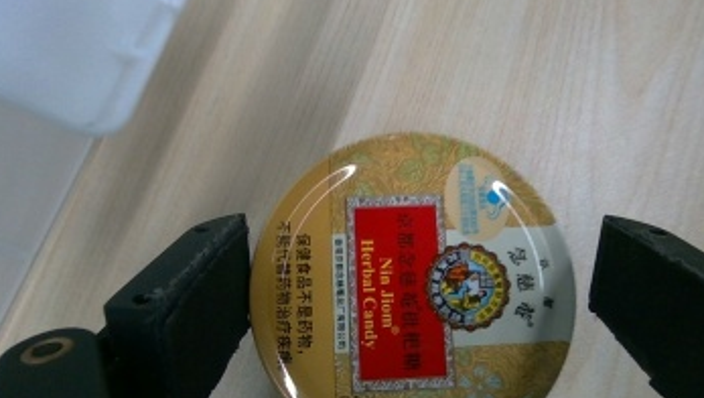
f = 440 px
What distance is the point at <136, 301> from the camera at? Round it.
roughly 6 cm
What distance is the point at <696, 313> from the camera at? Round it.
roughly 6 cm
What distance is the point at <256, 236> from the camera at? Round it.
roughly 12 cm
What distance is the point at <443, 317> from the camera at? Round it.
roughly 9 cm
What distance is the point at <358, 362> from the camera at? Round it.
roughly 9 cm
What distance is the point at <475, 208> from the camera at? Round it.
roughly 10 cm
